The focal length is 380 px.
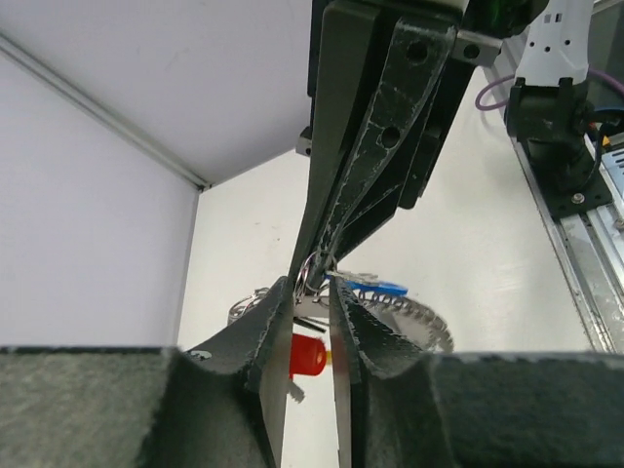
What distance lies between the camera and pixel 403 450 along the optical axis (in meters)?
0.037

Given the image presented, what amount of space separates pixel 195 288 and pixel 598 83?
0.804 m

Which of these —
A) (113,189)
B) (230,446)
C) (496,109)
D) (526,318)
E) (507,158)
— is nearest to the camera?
(230,446)

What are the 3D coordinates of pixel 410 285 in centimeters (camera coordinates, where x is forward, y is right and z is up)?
(57.1, 14.7, -7.1)

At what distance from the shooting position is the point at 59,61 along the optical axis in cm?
72.4

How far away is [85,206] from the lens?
0.742m

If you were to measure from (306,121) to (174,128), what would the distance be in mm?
306

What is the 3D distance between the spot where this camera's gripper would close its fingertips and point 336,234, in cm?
3.0

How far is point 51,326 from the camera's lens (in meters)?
0.628

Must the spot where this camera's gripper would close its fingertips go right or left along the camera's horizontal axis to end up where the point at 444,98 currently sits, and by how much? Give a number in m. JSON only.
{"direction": "right", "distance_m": 0.061}

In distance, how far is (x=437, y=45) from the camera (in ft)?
0.461

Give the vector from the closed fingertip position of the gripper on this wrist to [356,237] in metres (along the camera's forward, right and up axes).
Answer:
(0.052, 0.023, 0.018)

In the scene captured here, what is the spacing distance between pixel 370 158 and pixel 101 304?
0.710 meters

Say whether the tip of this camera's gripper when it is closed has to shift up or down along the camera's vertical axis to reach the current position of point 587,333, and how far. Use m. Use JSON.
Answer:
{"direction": "down", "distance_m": 0.092}

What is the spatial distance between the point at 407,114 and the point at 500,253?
433 mm

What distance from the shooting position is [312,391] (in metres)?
0.585

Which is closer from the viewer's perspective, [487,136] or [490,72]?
[487,136]

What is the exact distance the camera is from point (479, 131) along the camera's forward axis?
619 mm

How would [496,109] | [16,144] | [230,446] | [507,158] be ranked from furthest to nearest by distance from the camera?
[16,144]
[496,109]
[507,158]
[230,446]

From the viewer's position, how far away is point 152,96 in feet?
2.597

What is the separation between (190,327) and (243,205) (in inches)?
11.31

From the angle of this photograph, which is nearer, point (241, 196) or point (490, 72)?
point (490, 72)

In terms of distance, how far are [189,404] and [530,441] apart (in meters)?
0.029

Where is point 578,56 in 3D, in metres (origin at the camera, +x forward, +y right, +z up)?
(0.401, 0.282, 0.193)

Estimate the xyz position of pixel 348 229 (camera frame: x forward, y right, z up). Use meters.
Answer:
(0.193, 0.018, 0.004)

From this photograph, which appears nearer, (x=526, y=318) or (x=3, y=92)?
(x=526, y=318)

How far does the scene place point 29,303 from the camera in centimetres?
61.1
